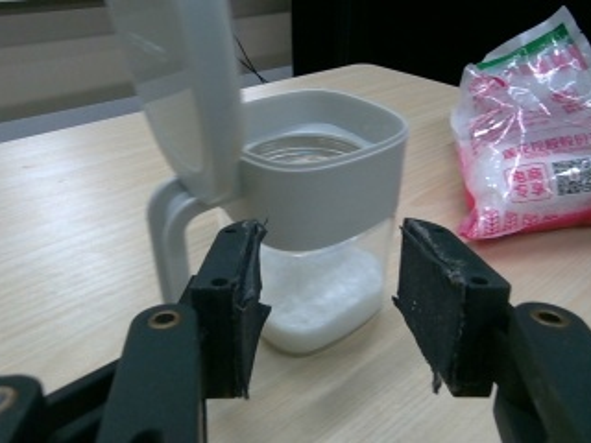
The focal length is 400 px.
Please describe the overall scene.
A grey and transparent container with a handle and a raised lid stands on a light wooden table, with some white contents inside. To its right lies a pink and white plastic package with printed text. The dark fingers of a gripper extend into view from the bottom of the photo.
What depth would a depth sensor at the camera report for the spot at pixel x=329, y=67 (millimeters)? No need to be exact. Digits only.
1493
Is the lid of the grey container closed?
No, the lid of the grey container is open.
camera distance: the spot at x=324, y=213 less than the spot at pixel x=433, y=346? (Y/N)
N.
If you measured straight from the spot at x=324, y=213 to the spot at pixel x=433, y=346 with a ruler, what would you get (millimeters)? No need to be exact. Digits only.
73
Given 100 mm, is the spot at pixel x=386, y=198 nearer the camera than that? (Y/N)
N.
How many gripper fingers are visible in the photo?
Two gripper fingers are visible.
